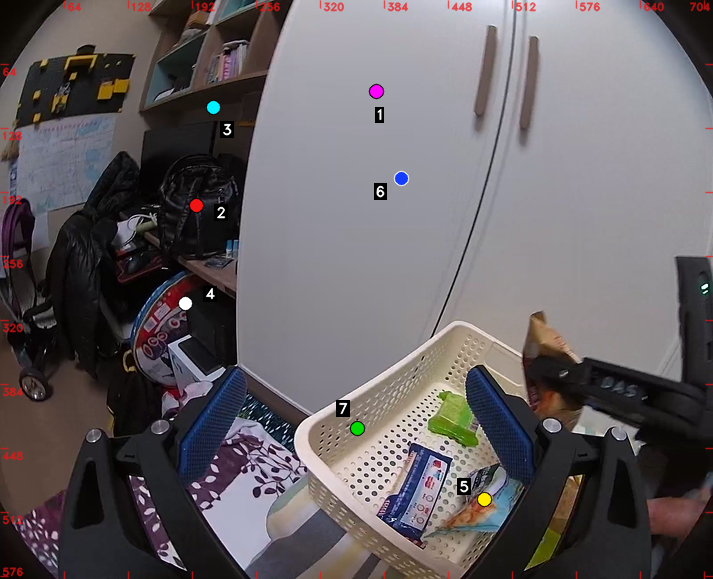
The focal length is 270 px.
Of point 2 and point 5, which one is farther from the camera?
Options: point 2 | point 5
point 2
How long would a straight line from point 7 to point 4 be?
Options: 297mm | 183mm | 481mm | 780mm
780mm
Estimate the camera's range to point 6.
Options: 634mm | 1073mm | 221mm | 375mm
375mm
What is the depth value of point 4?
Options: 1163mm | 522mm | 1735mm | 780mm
780mm
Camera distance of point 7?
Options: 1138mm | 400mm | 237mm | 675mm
237mm
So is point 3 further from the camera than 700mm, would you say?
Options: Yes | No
Yes
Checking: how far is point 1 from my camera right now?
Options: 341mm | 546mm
341mm
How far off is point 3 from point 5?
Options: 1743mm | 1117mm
1743mm
